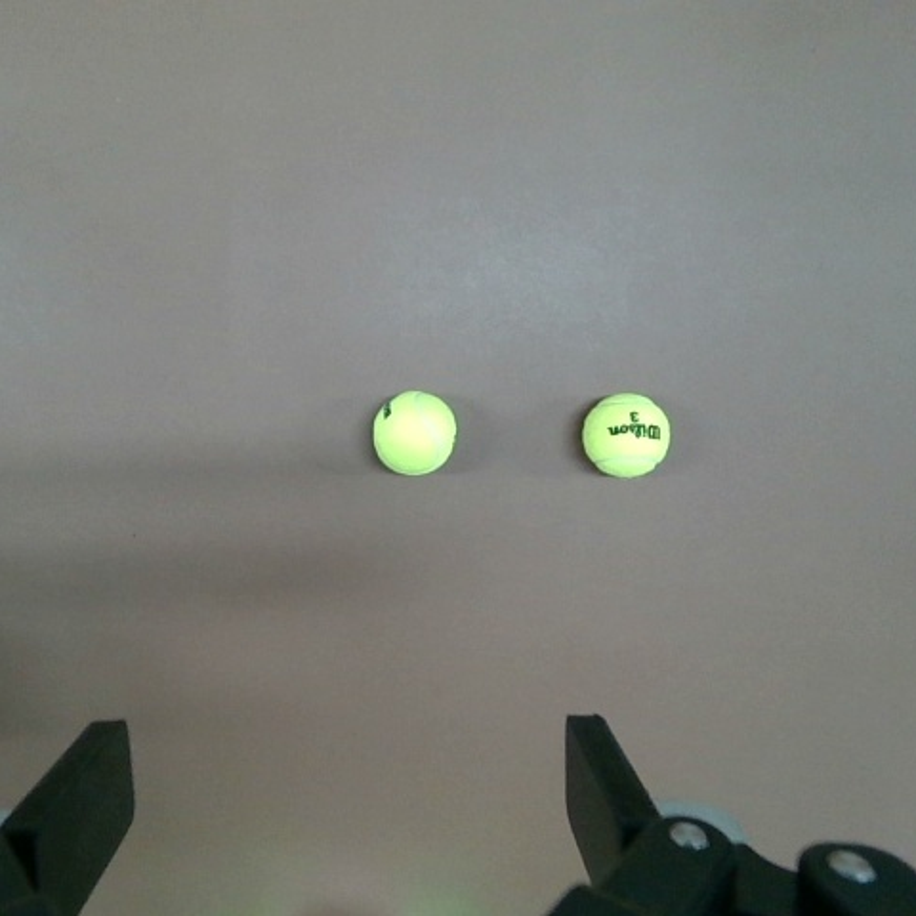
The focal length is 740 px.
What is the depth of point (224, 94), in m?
0.593
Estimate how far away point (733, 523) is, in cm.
64.4
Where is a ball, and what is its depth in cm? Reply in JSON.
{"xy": [416, 424], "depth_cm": 57.1}
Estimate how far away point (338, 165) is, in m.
0.601
